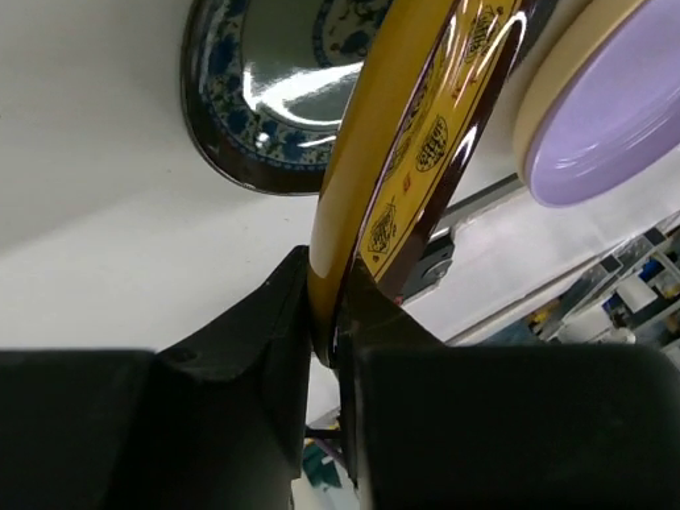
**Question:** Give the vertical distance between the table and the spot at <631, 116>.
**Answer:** Approximately 0.6 inches.

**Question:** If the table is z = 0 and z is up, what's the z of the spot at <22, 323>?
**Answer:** Approximately 0.0 inches.

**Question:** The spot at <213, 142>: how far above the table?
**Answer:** Approximately 0.6 inches.

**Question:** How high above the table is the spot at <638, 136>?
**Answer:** Approximately 1.0 inches.

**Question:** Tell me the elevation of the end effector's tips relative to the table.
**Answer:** Approximately 2.8 inches.

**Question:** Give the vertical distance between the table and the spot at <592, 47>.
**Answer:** Approximately 1.0 inches.

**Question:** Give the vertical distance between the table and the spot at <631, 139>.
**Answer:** Approximately 0.9 inches.

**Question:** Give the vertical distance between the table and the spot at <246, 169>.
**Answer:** Approximately 0.6 inches.

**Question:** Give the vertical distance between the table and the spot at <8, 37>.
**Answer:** Approximately 0.0 inches.

